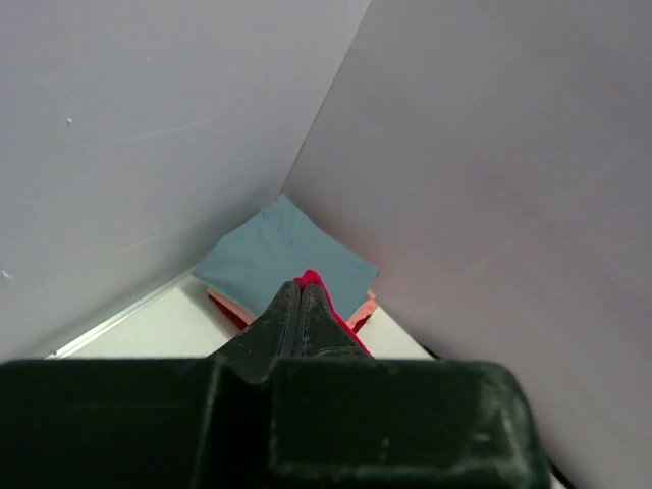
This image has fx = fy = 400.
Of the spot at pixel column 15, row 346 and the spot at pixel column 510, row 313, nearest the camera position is the spot at pixel column 15, row 346.
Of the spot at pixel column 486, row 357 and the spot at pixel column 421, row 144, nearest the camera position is the spot at pixel column 421, row 144.
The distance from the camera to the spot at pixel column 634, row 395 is 61.9 centimeters.
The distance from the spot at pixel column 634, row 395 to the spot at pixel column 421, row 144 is 51.6 centimeters.
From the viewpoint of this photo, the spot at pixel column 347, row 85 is 63.1 centimeters away.
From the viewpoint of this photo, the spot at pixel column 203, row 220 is 64.7 centimeters away.
